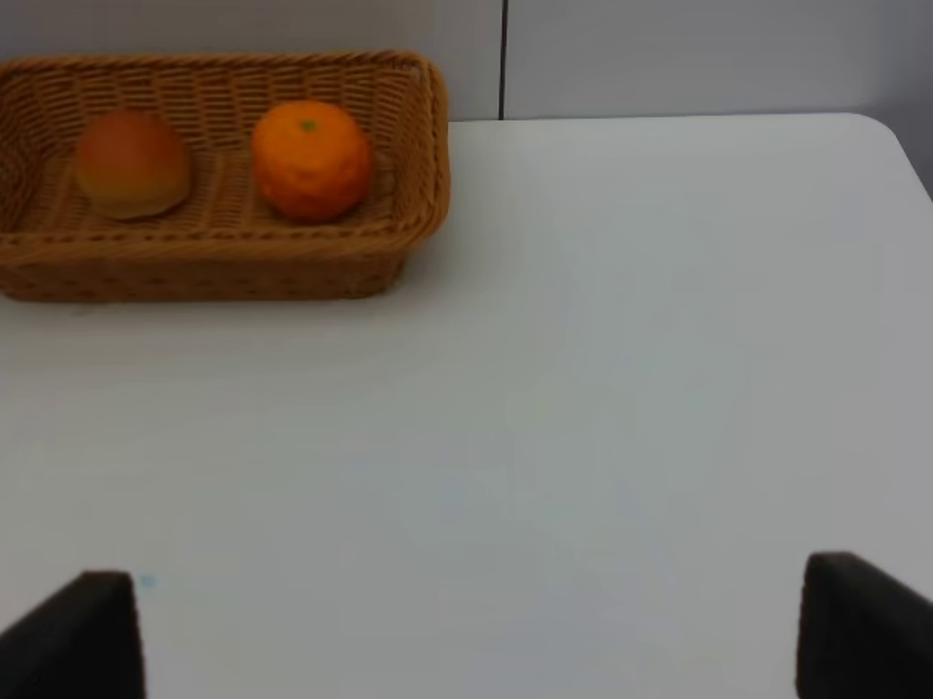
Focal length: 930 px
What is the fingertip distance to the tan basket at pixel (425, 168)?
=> 434 millimetres.
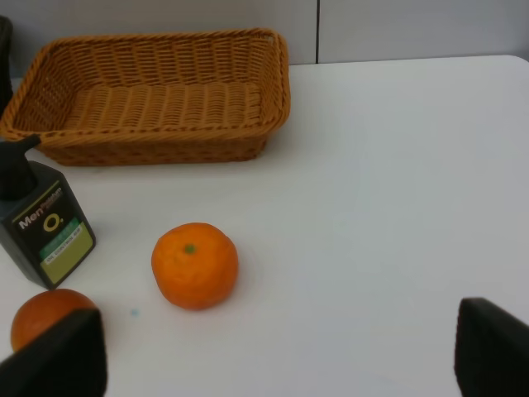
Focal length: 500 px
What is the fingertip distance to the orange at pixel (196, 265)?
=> 275 millimetres.
